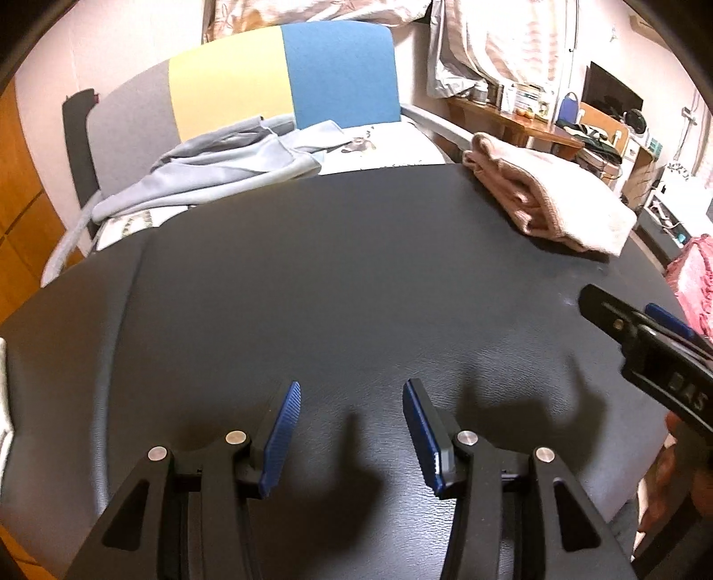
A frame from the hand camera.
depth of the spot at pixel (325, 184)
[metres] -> I'd estimate 0.382 metres.
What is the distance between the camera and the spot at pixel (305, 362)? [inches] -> 8.4 inches.
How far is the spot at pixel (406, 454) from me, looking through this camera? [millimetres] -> I'd say 169 millimetres.
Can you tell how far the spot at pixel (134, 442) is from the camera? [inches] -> 6.5 inches from the camera.
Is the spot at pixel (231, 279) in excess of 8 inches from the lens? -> yep
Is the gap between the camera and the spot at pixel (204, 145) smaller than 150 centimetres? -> yep
